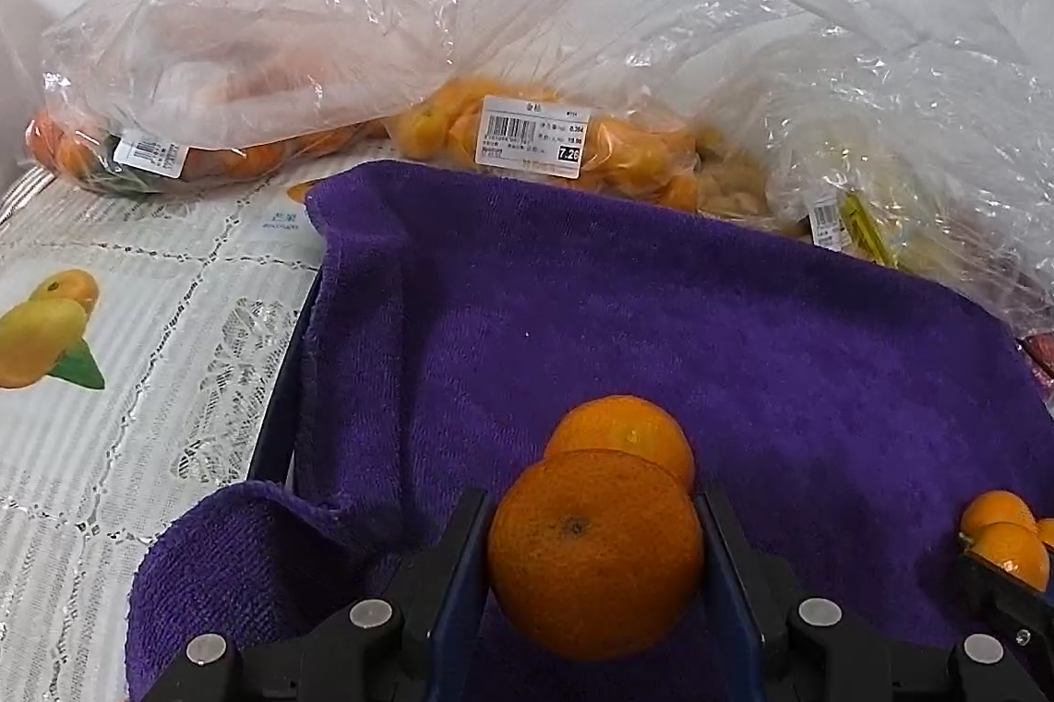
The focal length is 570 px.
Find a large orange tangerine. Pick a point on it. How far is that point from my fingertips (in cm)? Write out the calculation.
Where the fingertips would meet: pixel (592, 508), depth ≈ 13.1 cm
Large orange tangerine: pixel (592, 551), depth ≈ 9.2 cm
Ahead = object depth − fingertip depth = 9.2 − 13.1 = -3.9 cm
Right of the fingertips ≈ 0.0 cm
Down from the fingertips ≈ -0.3 cm
Distance = √(ahead² + right² + down²) = √((-3.9)² + 0.0² + (-0.3)²) = 3.9 cm
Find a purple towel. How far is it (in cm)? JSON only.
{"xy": [695, 328], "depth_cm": 23.3}
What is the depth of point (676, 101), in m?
0.265
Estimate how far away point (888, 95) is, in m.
0.219
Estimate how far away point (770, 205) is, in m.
0.265
